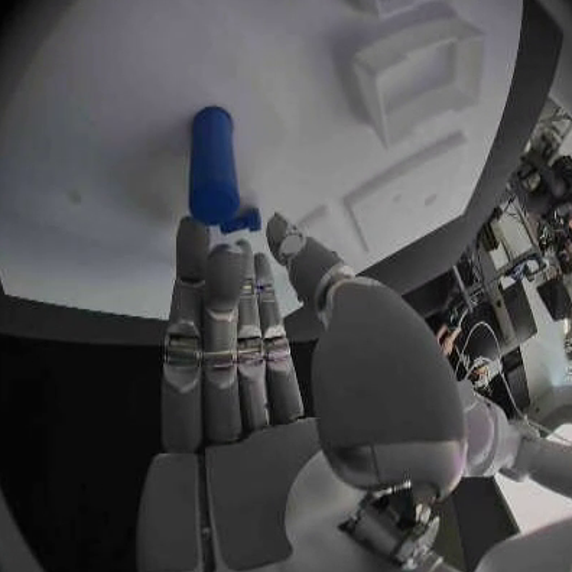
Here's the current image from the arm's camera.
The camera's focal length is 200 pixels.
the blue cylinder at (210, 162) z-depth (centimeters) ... 5.5
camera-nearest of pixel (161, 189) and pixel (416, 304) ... pixel (161, 189)
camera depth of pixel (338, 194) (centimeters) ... 14.5
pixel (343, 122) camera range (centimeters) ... 9.6
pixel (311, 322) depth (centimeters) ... 50.9
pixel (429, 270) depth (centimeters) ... 44.7
